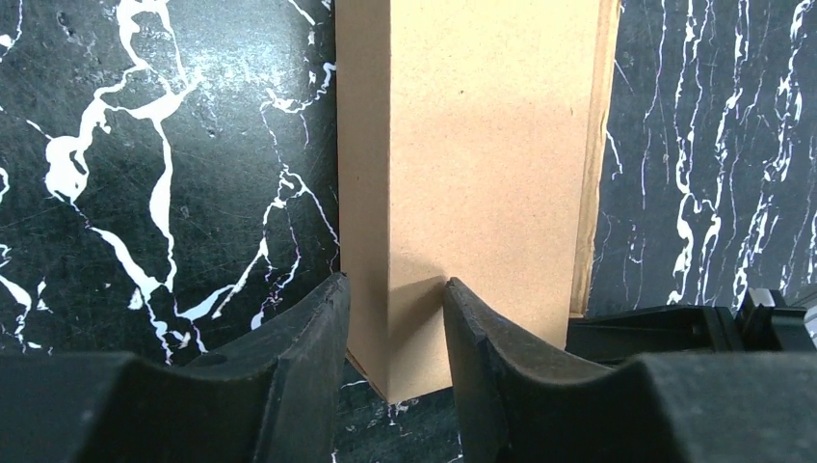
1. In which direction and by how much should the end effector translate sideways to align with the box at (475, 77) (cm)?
right by 2.7 cm
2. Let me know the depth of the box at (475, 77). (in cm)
13.8 cm
